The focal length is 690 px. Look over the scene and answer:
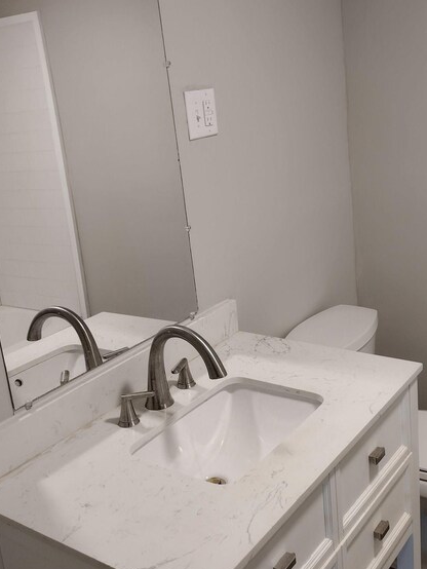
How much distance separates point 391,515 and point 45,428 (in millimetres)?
784

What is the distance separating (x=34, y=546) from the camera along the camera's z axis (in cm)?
119

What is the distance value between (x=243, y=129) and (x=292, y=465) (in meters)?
1.01

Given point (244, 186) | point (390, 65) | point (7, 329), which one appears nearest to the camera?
point (7, 329)

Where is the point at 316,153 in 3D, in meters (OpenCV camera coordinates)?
(0.34, -0.43, 2.25)

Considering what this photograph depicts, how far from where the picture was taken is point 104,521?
112cm

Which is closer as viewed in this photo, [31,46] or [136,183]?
[31,46]

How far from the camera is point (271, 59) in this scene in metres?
1.99

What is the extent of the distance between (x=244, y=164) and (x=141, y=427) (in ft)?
2.74

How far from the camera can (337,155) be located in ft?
7.80

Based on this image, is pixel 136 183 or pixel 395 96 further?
pixel 395 96

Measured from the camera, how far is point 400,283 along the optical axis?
8.10ft

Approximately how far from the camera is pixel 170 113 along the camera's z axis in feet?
5.42

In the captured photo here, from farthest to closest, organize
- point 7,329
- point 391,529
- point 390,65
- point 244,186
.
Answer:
point 390,65 > point 244,186 > point 391,529 > point 7,329

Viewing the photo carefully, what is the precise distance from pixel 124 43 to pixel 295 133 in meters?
0.75

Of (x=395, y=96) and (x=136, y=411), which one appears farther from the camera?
(x=395, y=96)

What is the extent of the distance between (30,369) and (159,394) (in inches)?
10.7

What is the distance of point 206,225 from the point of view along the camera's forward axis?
5.89 feet

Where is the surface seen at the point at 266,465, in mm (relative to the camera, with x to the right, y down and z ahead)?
(95, 323, 1229)

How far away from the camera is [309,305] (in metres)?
2.28

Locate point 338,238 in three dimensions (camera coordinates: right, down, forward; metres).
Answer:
(0.44, -0.16, 2.43)

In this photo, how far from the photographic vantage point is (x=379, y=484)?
57.5 inches

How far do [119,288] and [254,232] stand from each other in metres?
0.56
